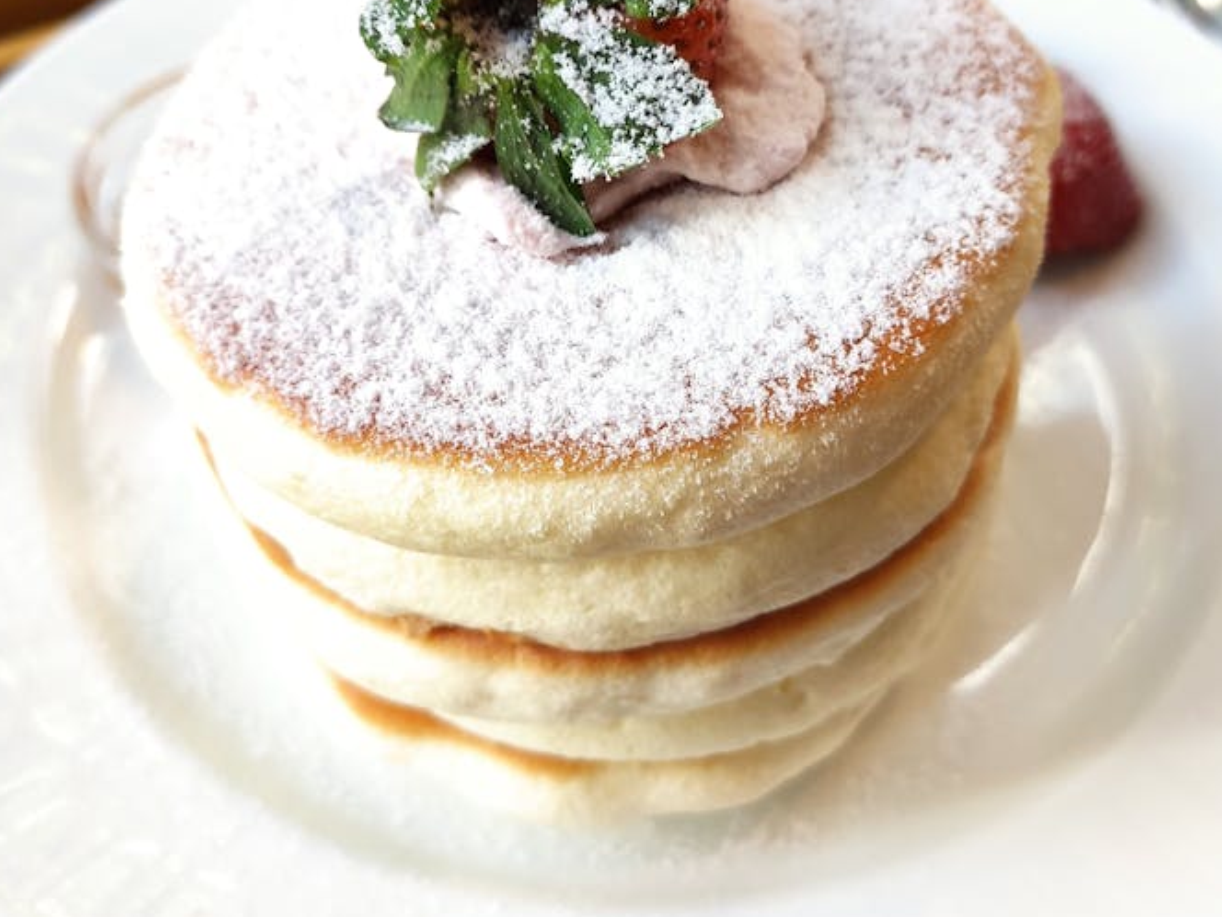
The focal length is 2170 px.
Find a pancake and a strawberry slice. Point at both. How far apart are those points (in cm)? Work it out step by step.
Pancake: at (632, 321), depth ~ 27.5 cm
Strawberry slice: at (1088, 179), depth ~ 35.1 cm
Difference across the image ~ 7.8 cm
Depth difference = 35.1 - 27.5 = 7.6 cm
Straight-line distance = sqrt(difference across the image**2 + depth difference**2) = sqrt(7.8**2 + 7.6**2) = 10.9 cm
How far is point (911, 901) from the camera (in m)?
0.284
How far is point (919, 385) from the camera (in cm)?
27.3
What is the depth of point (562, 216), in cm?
27.8
